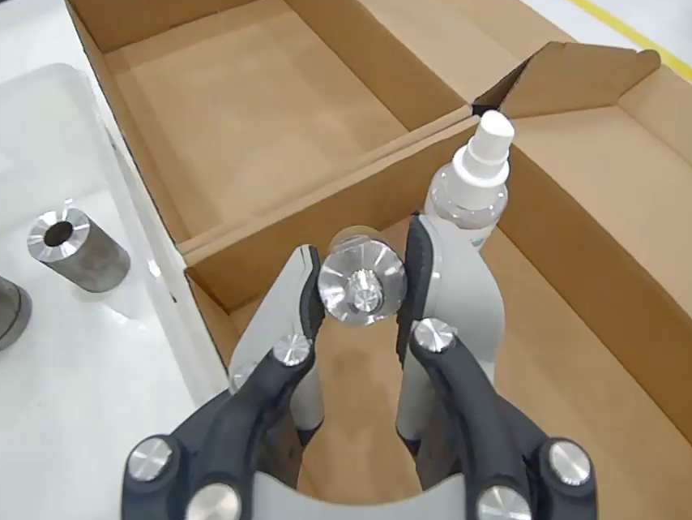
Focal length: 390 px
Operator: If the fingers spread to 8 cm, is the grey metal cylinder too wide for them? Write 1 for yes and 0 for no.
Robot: 0
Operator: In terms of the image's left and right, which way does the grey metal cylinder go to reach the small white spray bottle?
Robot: right
